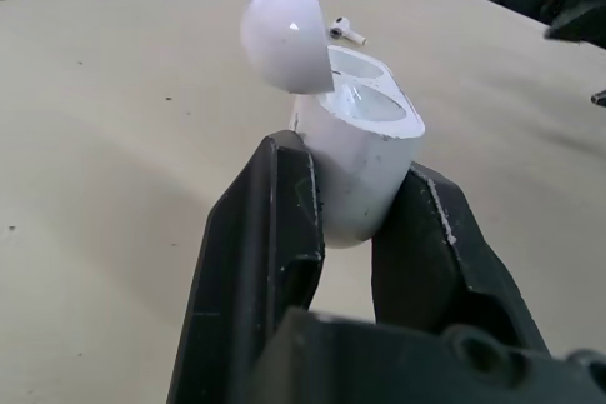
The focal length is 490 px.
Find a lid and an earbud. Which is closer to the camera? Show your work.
Lid: at (284, 30), depth ~ 7.3 cm
Earbud: at (340, 30), depth ~ 36.3 cm
Compare the depths: 7.3 < 36.3
Answer: lid
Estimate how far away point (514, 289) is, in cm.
6.4
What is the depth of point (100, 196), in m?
0.170
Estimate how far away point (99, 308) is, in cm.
13.6
